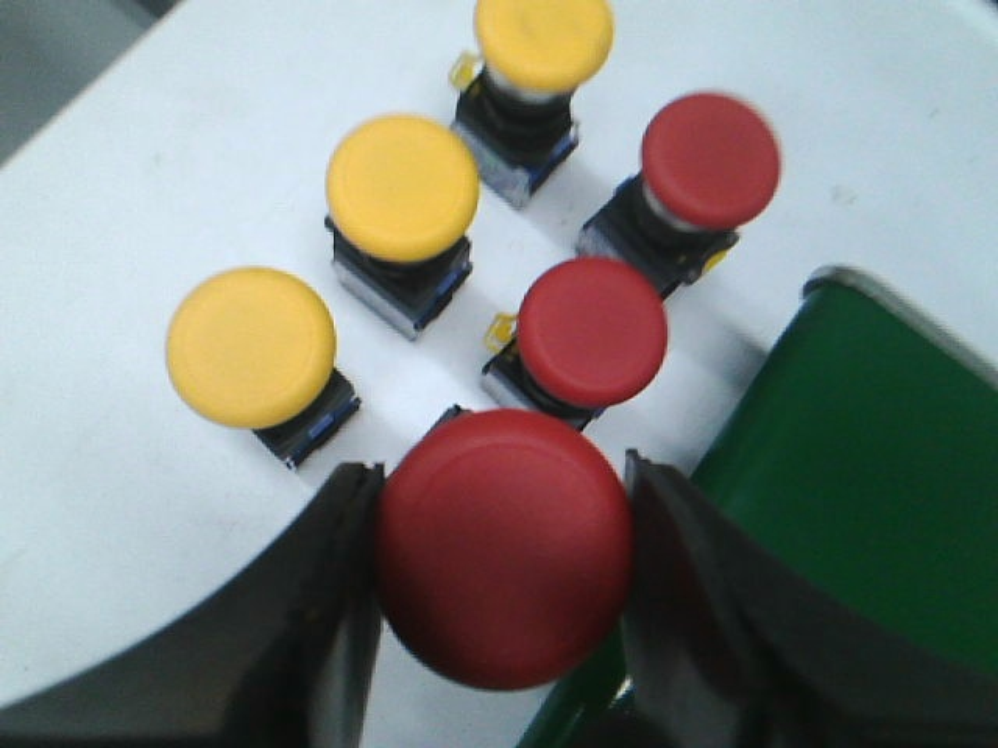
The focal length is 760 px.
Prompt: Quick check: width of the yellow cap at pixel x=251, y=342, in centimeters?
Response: 3.8 cm

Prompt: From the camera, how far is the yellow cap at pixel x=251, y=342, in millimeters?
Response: 179 mm

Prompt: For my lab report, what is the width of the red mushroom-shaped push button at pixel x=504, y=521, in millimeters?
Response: 37 mm

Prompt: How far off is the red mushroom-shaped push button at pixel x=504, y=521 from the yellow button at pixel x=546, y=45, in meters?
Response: 0.143 m

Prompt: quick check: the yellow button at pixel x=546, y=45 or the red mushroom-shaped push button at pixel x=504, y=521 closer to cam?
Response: the red mushroom-shaped push button

